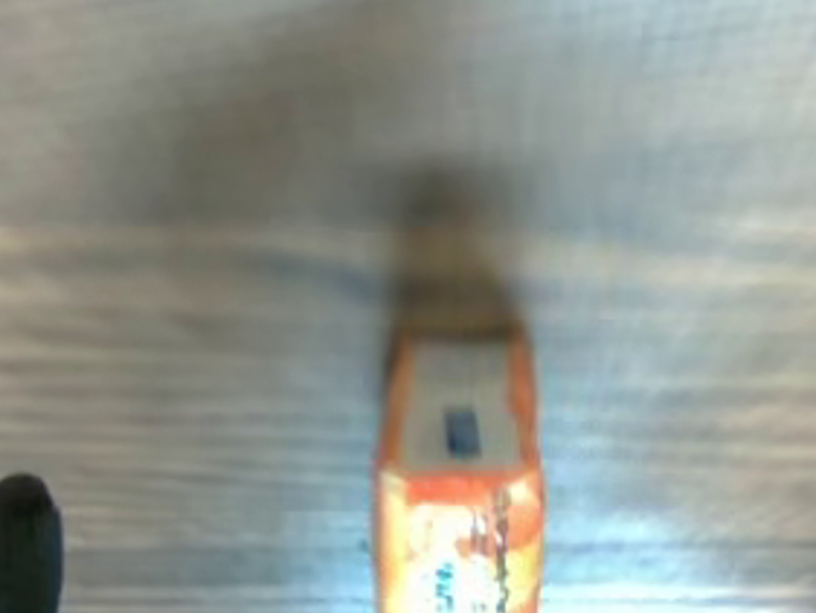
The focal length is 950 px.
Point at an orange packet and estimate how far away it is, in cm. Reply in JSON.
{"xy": [460, 524], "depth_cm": 13.9}
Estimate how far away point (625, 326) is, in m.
0.186
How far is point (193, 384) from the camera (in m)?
0.190
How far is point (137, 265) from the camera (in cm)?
18.4
